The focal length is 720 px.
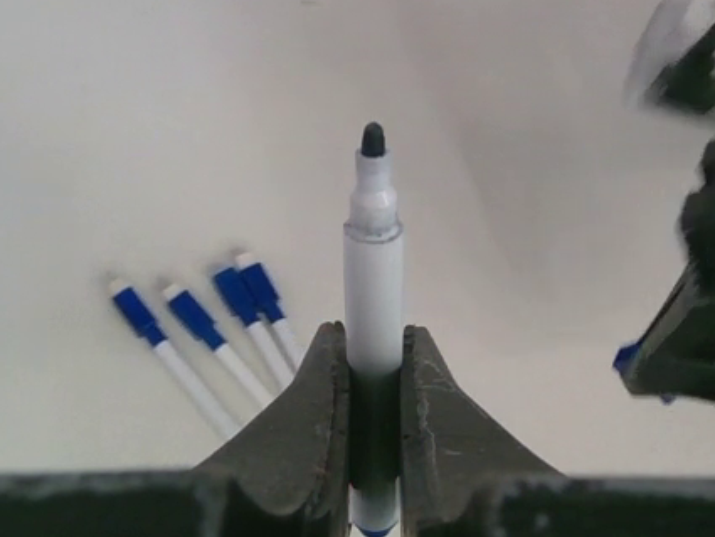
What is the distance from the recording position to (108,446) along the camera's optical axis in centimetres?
35.1

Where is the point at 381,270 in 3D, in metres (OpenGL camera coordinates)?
(0.003, 0.000, -0.104)

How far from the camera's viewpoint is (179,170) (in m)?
0.414

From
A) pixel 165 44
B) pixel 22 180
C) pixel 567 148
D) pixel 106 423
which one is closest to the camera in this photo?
pixel 106 423

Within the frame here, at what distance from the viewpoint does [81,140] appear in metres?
0.408

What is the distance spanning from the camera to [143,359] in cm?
37.0

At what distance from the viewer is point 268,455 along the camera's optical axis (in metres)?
0.082

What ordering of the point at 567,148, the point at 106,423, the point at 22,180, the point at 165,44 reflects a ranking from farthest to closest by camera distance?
the point at 567,148 > the point at 165,44 > the point at 22,180 > the point at 106,423

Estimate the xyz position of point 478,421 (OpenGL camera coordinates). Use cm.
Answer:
(1.6, -2.0, -9.3)

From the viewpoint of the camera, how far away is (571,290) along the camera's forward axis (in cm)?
44.0

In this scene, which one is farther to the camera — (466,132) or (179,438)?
(466,132)

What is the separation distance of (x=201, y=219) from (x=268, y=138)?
0.067 metres

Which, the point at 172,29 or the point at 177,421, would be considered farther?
the point at 172,29

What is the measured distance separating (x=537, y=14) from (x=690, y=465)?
1.083ft

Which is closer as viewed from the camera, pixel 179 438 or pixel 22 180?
pixel 179 438

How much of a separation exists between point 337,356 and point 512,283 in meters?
0.327

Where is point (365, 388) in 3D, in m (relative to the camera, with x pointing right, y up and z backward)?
(0.001, -0.017, -0.107)

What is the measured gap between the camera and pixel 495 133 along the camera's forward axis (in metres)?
0.475

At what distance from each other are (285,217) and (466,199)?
0.115 m

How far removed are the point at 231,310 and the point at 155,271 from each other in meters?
0.046

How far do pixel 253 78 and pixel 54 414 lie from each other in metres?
0.227

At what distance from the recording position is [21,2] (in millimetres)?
435

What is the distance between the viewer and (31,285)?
37.2cm
